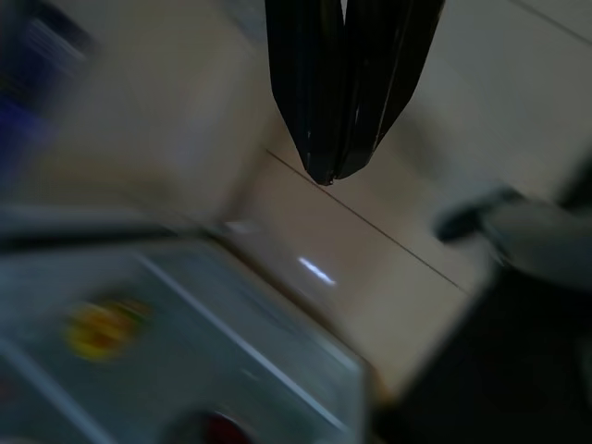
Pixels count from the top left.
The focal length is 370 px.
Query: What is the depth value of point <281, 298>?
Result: It's roughly 823 mm from the lens.
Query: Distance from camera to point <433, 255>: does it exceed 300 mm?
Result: Yes
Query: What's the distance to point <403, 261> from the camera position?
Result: I'd say 807 mm.
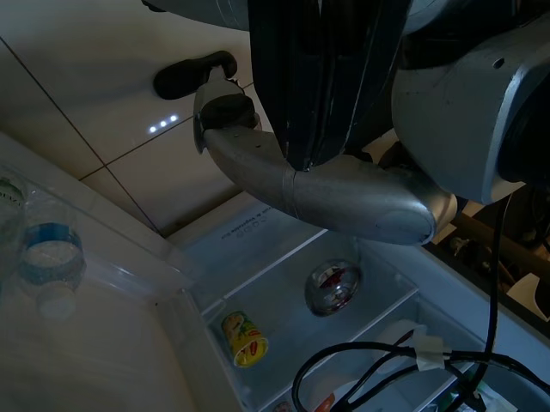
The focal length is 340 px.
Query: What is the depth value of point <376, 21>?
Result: It's roughly 66 mm from the lens.
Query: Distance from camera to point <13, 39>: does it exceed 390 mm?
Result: Yes
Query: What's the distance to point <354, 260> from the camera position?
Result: I'd say 852 mm.
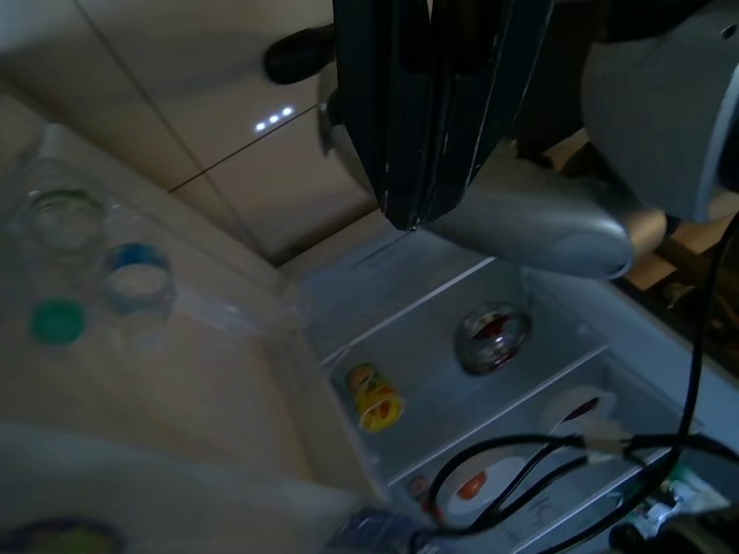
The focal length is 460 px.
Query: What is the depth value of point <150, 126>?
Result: It's roughly 716 mm from the lens.
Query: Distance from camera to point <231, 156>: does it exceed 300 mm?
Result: Yes
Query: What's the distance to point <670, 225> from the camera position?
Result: I'd say 318 mm.
